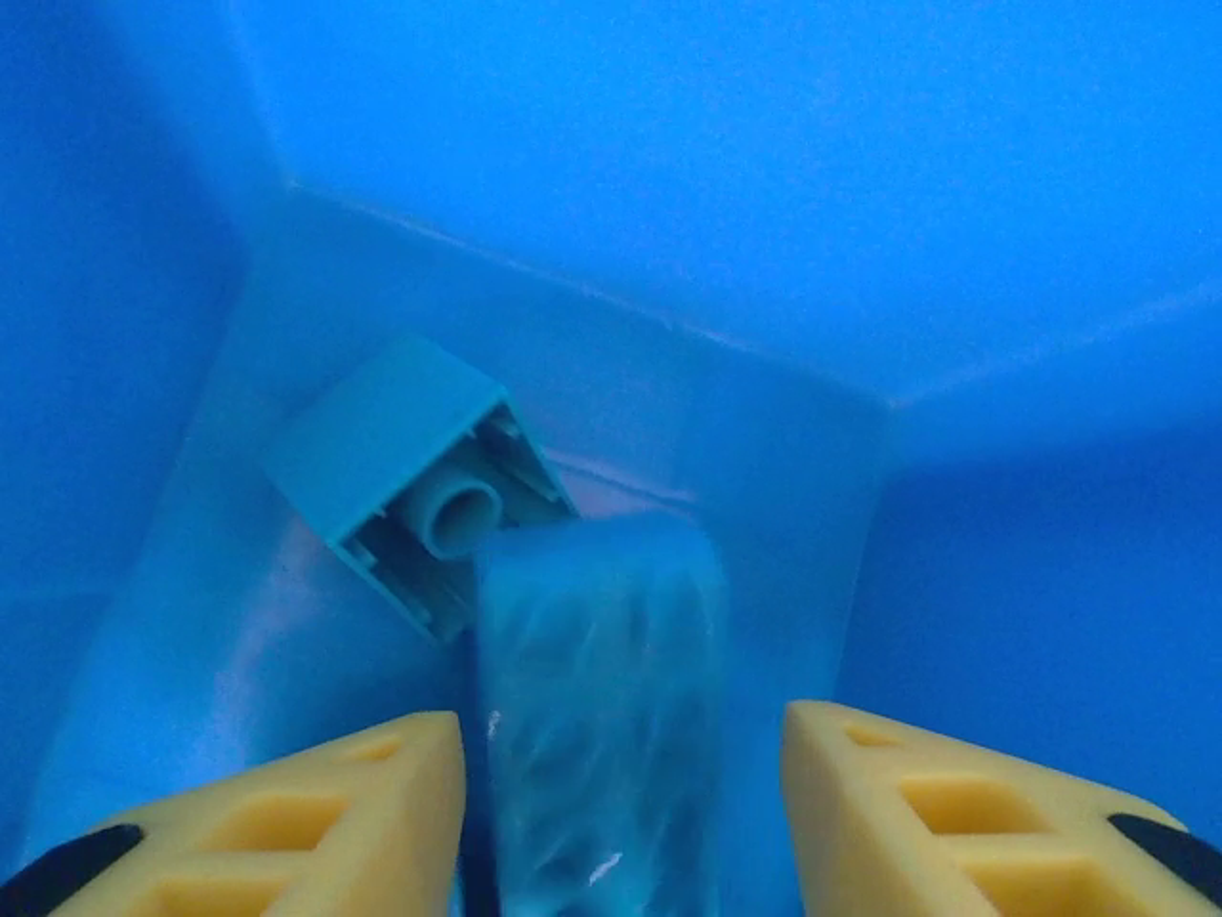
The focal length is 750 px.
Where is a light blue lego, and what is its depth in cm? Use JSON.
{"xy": [600, 631], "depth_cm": 9.1}
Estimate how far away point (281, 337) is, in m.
0.126
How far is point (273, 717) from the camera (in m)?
0.120
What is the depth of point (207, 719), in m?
0.117
